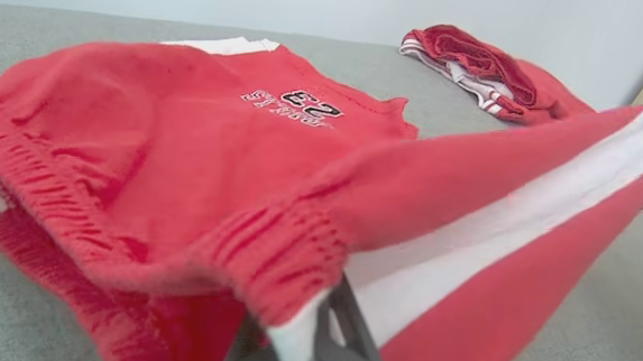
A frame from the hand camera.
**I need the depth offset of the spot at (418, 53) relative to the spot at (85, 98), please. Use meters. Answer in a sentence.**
From the viewpoint, the spot at (418, 53) is farther than the spot at (85, 98) by approximately 0.377 metres.

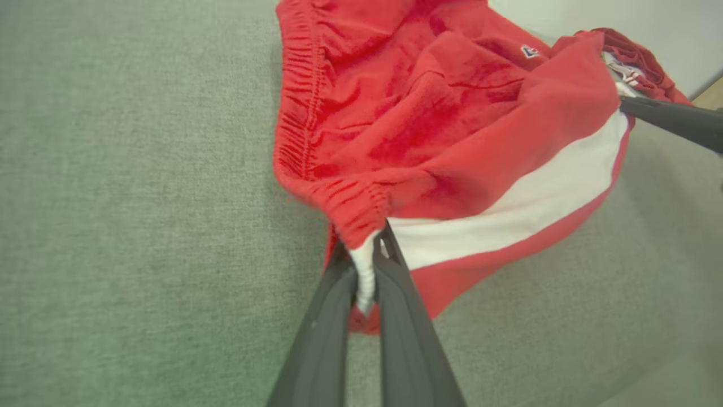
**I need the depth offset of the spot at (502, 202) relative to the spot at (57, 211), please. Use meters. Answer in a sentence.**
From the viewpoint, the spot at (502, 202) is farther than the spot at (57, 211) by approximately 0.049 metres.

